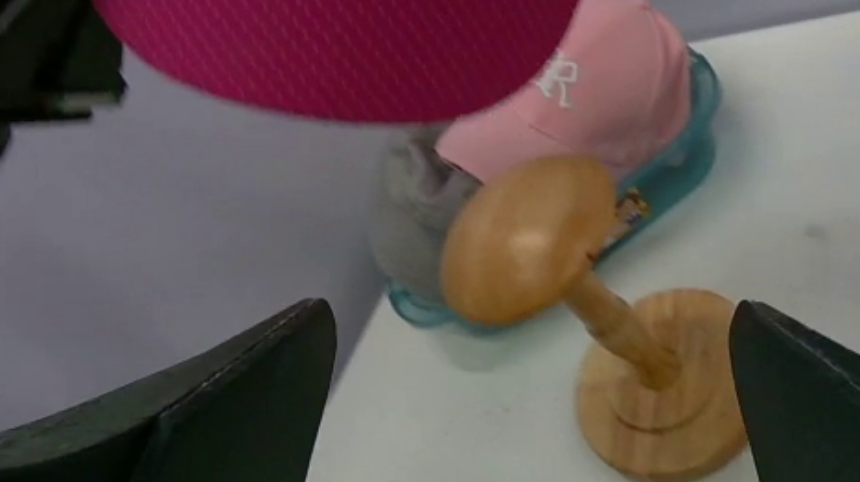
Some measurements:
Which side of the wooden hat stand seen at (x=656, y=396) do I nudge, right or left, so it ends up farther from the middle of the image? left
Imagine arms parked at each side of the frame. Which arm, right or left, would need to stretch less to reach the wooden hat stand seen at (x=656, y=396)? right
